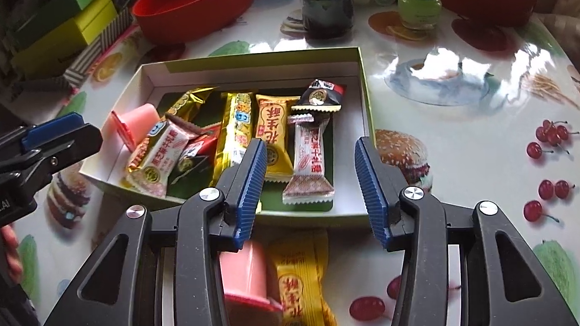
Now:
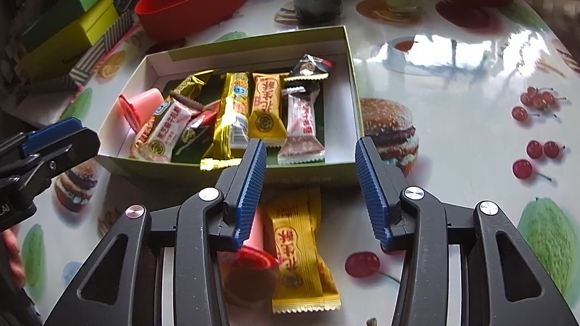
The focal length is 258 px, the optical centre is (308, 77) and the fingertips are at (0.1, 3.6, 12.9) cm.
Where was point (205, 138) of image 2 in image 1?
[204, 167]
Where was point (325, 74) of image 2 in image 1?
[338, 106]
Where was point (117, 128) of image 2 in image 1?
[108, 147]
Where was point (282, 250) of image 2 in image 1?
[287, 298]
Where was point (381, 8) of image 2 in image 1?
[395, 23]
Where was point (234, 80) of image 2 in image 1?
[236, 103]
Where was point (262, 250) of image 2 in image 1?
[265, 296]
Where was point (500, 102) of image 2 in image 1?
[516, 137]
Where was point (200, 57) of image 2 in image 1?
[200, 70]
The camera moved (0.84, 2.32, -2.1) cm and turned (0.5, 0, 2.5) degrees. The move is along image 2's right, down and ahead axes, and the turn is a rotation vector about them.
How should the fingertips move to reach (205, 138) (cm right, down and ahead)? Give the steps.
In image 1: (204, 167)
Lens distortion: too large to triangulate
Depth ~ 19.6 cm
Right of the camera ~ -8.4 cm
Down from the camera ~ 5.0 cm
From the fingertips = (right, down, depth) - fingertips = (-8.4, 5.0, 19.6) - (0.1, 3.6, 12.9) = (-8.5, 1.4, 6.7) cm
Is that point where the fingertips would close? no
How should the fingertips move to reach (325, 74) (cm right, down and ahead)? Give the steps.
In image 1: (338, 106)
Lens distortion: small
With the camera's turn undone = (338, 106) rotated by (-0.5, 0, -2.5) degrees = (339, 107)
Shift in y = 107 - 74 = 33 px
Pixels from centre = 107 - 77 = 30 px
Depth = (focal length * move down - pixels from centre * move ahead) / shift = (258 * 2.32 - 30 * (-2.1)) / 33 = (598.56 - (-63)) / 33 = 661.56 / 33 = 20.0 cm
Right of the camera = (x - centre x) * depth / focal length = (325 - 308) * 20.0 / 258 = 1.3 cm
Down from the camera = (y - centre y) * depth / focal length = (74 - 77) * 20.0 / 258 = -0.2 cm
From the fingertips = (right, down, depth) - fingertips = (1.3, -0.2, 20.0) - (0.1, 3.6, 12.9) = (1.2, -3.8, 7.1) cm
Is that point where the fingertips would close? no
